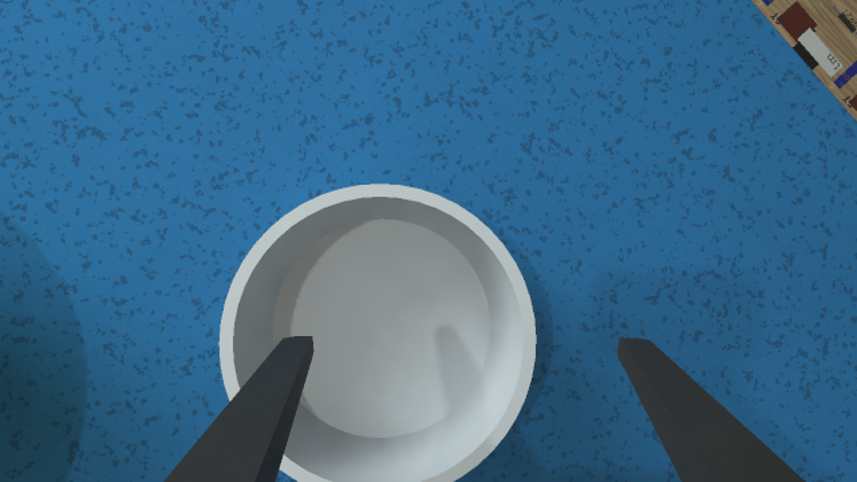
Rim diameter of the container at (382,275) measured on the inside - 10.9 cm
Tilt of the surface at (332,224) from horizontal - 81 deg
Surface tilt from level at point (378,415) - 0 deg
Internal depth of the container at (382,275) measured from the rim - 4.6 cm
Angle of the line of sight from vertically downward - 5 deg
